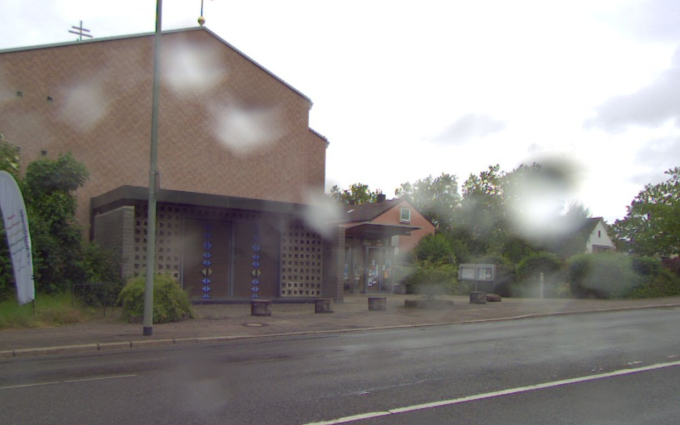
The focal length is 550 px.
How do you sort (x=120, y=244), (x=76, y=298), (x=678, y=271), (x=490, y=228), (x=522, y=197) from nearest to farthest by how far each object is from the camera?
(x=76, y=298) < (x=120, y=244) < (x=678, y=271) < (x=490, y=228) < (x=522, y=197)

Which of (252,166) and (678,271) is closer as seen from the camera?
(252,166)

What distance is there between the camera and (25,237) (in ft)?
41.2

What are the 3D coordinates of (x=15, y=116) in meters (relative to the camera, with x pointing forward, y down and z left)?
(20.45, -3.60, 12.54)

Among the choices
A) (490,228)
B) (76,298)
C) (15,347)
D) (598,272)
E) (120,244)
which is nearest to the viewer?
(15,347)

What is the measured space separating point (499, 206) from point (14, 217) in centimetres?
6306

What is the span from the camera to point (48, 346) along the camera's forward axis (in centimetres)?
940

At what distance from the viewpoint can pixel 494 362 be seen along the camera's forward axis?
322 inches

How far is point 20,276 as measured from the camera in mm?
12491

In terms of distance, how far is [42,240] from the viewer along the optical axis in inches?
603

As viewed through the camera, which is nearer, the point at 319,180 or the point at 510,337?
the point at 510,337

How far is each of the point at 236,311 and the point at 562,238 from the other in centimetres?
4304

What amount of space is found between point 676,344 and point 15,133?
21.7m

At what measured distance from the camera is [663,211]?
57683 millimetres

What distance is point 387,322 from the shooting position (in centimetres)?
1460

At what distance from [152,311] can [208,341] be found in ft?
10.2

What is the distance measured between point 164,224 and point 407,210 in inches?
1605

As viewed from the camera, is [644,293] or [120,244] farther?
[644,293]

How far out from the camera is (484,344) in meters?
10.0

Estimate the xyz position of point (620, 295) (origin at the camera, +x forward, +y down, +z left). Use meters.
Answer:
(25.05, 3.53, -12.16)

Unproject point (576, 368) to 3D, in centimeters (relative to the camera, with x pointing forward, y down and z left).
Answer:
(760, 202, -317)

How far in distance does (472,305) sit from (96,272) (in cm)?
1253

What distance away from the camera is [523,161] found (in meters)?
75.2
